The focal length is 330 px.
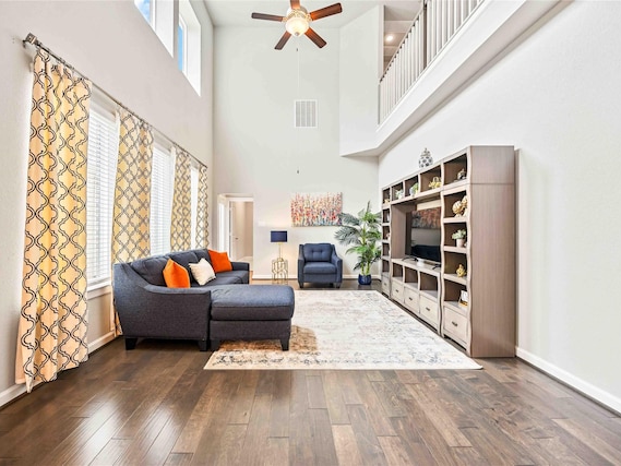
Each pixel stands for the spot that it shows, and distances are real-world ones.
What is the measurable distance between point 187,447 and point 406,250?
4.31m

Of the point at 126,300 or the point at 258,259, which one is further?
the point at 258,259

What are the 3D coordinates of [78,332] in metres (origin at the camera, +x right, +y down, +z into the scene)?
(-1.81, 0.77, 2.51)

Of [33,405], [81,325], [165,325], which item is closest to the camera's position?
[33,405]

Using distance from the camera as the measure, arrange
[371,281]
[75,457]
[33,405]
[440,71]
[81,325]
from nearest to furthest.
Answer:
[75,457] → [33,405] → [81,325] → [440,71] → [371,281]

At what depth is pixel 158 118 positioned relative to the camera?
4464mm

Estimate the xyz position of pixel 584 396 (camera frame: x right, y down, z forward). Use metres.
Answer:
(1.83, 1.10, 2.31)

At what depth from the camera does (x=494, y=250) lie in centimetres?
304

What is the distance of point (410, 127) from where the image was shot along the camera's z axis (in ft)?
18.6

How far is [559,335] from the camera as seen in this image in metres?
2.58

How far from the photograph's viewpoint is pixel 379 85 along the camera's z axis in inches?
273

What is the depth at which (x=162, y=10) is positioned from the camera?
491cm

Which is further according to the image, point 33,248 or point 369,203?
point 369,203

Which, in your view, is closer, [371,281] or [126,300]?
[126,300]

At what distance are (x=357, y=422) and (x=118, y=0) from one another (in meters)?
4.43

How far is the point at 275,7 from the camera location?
6690 millimetres

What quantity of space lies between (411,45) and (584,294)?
436 cm

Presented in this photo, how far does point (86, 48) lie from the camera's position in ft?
9.53

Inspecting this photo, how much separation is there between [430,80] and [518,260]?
255cm

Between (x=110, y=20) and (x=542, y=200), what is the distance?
4.35 metres

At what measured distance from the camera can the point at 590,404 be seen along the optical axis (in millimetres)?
2207

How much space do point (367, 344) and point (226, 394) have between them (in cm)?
153

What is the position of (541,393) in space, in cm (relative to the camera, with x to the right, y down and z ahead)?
(158, 110, 235)
